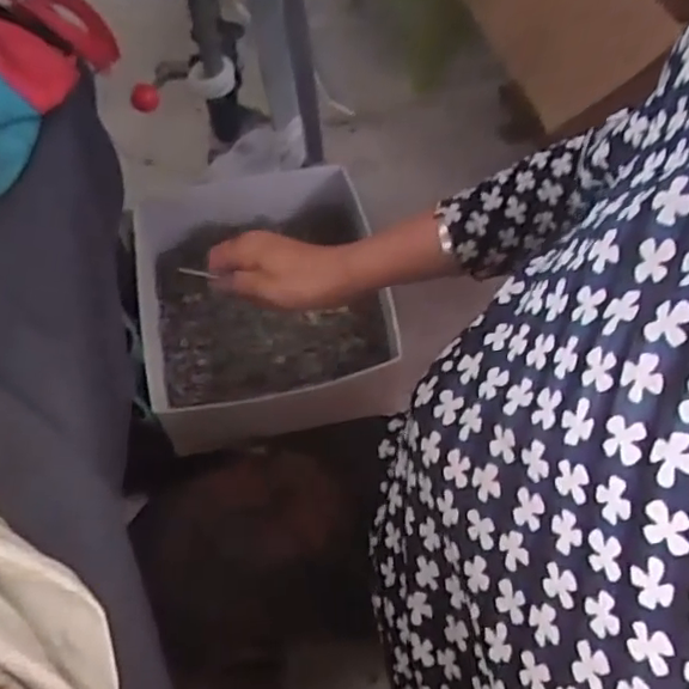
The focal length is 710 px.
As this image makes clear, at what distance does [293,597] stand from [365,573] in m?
0.054

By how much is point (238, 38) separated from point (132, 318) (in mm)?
561

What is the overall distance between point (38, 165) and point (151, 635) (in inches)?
14.42

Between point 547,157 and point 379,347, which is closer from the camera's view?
point 547,157

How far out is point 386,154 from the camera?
1244mm

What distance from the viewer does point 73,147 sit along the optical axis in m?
0.590

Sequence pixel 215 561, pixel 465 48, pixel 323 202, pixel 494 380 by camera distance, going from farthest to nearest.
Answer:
1. pixel 465 48
2. pixel 323 202
3. pixel 215 561
4. pixel 494 380

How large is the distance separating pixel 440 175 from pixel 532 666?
1.076 metres

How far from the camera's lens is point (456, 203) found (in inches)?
20.09

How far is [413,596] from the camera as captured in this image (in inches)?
15.00

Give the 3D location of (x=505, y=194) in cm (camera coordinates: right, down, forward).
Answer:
(11.3, -10.5, 49.9)

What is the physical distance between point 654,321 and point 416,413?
6.08 inches

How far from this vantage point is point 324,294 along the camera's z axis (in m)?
0.539

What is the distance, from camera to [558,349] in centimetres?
28.9

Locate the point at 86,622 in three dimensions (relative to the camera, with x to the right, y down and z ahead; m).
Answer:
(-0.125, 0.135, 0.347)

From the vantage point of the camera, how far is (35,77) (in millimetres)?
540

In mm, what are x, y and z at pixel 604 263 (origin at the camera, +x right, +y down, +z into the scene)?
(101, -31, 276)

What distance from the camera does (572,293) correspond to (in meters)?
0.290

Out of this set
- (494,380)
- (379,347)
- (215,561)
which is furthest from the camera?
(379,347)

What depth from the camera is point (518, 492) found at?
29.9 centimetres

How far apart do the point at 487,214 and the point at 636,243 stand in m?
0.248

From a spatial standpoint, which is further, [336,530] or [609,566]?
[336,530]
